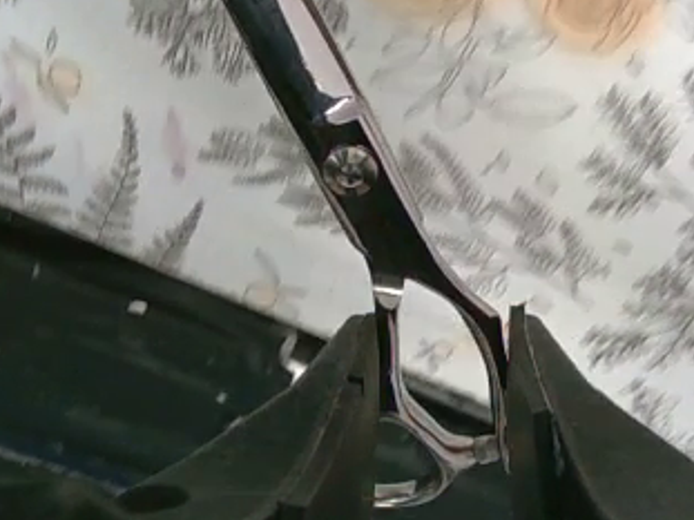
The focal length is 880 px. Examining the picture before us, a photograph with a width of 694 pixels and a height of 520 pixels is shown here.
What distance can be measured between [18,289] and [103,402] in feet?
0.136

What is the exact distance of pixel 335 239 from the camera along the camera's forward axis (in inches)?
9.08

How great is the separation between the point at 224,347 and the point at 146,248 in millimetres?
37

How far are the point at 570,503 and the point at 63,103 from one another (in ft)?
0.576

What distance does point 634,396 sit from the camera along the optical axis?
25.4 centimetres

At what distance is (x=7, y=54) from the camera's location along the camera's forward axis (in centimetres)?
21.0

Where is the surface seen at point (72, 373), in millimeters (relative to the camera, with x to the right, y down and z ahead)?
(-76, 32, 258)

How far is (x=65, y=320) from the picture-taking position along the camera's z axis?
249 mm

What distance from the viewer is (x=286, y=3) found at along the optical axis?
10.6 cm

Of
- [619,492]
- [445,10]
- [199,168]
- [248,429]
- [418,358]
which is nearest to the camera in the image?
[619,492]

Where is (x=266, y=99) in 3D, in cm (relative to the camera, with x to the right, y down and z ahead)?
(-1.9, -3.9, 21.2)

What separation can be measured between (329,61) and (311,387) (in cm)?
4.1

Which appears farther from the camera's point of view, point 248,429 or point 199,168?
point 199,168

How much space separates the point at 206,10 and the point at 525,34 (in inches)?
2.91

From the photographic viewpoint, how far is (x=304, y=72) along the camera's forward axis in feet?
0.364

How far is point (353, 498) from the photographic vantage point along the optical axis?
0.107 m

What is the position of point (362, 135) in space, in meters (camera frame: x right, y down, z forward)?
(0.002, -0.017, 0.117)

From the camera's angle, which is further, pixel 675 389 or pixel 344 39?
pixel 675 389

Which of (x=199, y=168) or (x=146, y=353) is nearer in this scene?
(x=199, y=168)

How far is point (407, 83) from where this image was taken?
20.9cm

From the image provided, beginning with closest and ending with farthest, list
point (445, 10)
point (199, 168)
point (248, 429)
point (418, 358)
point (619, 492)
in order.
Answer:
point (619, 492) → point (248, 429) → point (445, 10) → point (199, 168) → point (418, 358)

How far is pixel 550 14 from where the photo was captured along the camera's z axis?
199 millimetres

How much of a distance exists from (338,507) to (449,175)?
0.453 ft
